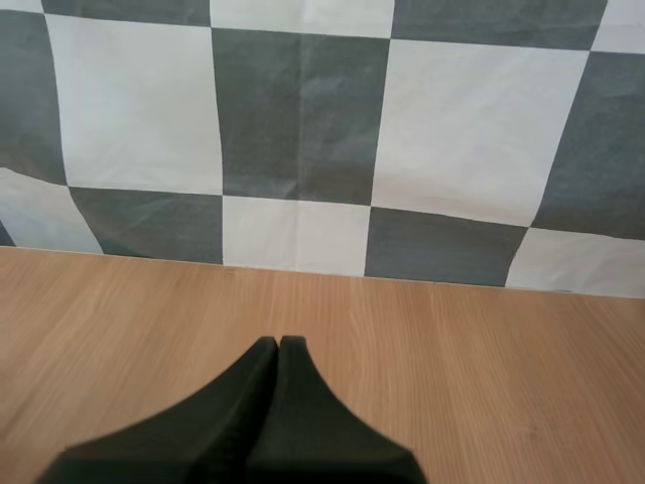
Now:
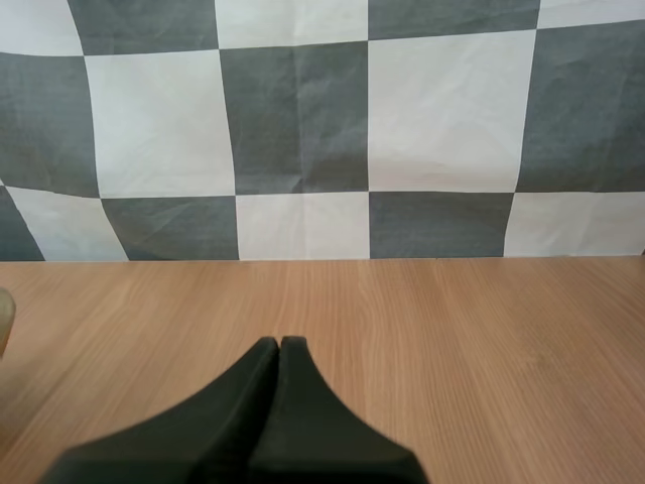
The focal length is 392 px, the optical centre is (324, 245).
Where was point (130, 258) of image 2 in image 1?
[104, 251]
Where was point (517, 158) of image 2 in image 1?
[538, 193]
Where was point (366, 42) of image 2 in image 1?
[388, 41]
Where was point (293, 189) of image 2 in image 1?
[287, 194]
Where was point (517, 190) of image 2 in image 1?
[532, 225]
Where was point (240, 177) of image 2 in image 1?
[229, 177]
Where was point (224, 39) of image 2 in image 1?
[217, 16]
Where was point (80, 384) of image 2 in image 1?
[39, 424]
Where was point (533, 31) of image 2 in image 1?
[585, 53]
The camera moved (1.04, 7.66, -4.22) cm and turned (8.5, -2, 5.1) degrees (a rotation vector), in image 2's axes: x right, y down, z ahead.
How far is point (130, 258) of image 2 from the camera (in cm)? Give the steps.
In image 1: (104, 251)
Lens distortion: small
Corrected for the turn = (104, 251) rotated by (-8.5, 2, -5.1) degrees = (122, 328)
Disparity in y = 328 − 258 = 70 px
Pixels from centre = 328 − 245 = 83 px
Depth = (focal length × move down − pixels from centre × move ahead) ÷ disparity = (392 × 7.66 − 83 × (-4.22)) ÷ 70 = (3002.72 − (-350.26)) ÷ 70 = 3352.98 ÷ 70 = 47.9 cm
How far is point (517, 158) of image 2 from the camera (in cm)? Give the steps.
In image 1: (538, 193)
Lens distortion: small
Corrected for the turn = (538, 193) rotated by (-8.5, 2, -5.1) degrees = (550, 231)
Disparity in y = 231 − 158 = 73 px
Pixels from centre = 231 − 245 = -14 px
Depth = (focal length × move down − pixels from centre × move ahead) ÷ disparity = (392 × 7.66 − (-14) × (-4.22)) ÷ 73 = (3002.72 − 59.08) ÷ 73 = 2943.64 ÷ 73 = 40.3 cm
